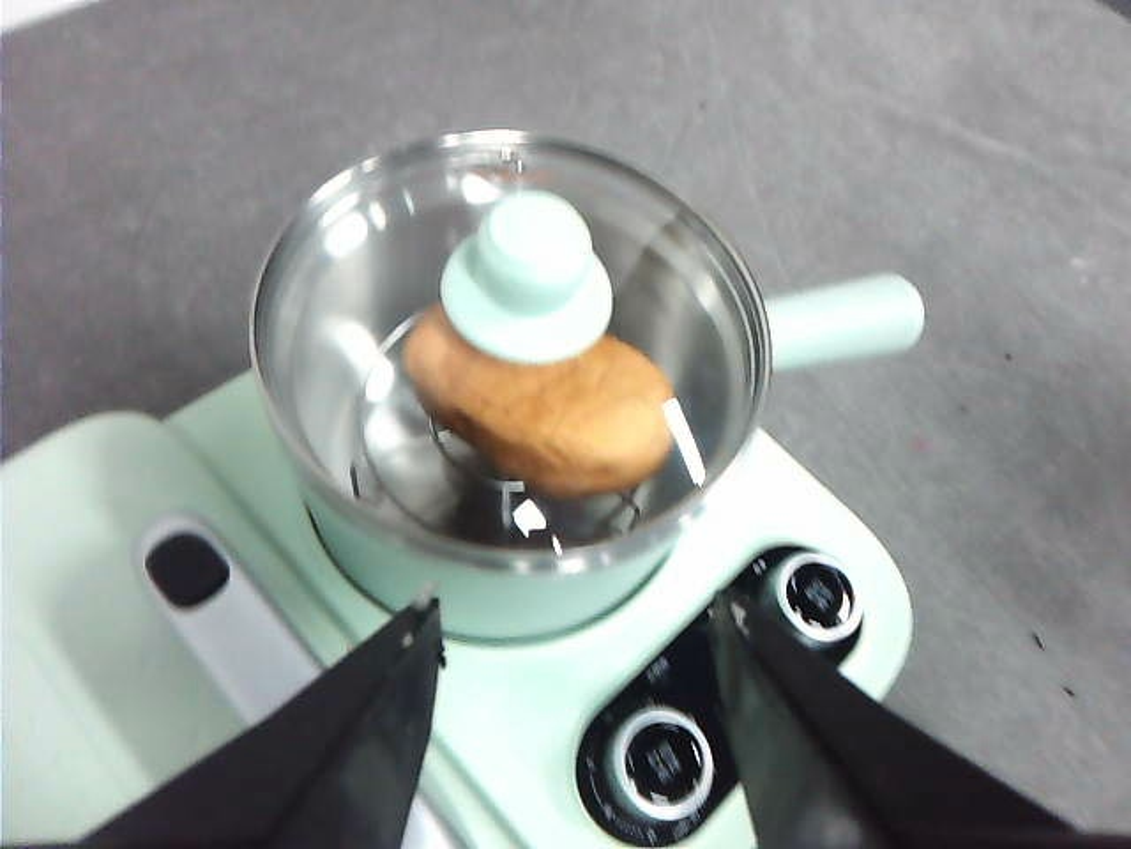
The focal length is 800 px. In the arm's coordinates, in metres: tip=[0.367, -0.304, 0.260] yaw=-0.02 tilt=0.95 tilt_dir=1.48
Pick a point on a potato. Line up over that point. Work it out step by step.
Potato: at (550, 416)
Where the gripper would land: (532, 801)
Offset right in the image: about -0.003 m
Offset up in the image: about 0.085 m
Image right, in the arm's axes = (cos(yaw), sin(yaw)) = (cos(-0.02), sin(-0.02)) = (1.000, -0.020)
Image up, in the arm's axes = (-sin(yaw), cos(yaw)) = (0.020, 1.000)
Move = offset right * image right + offset up * image up = -0.003 * (1.000, -0.020) + 0.085 * (0.020, 1.000) = (-0.001, 0.085) m
Goal = tip + move = (0.367, -0.304) + (-0.001, 0.085) = (0.366, -0.219) m
Distance to move = sqrt((-0.001)^2 + 0.085^2) = 0.085 m
Lined up before the move (within 0.02 m)? 0.085 >= 0.02, so no
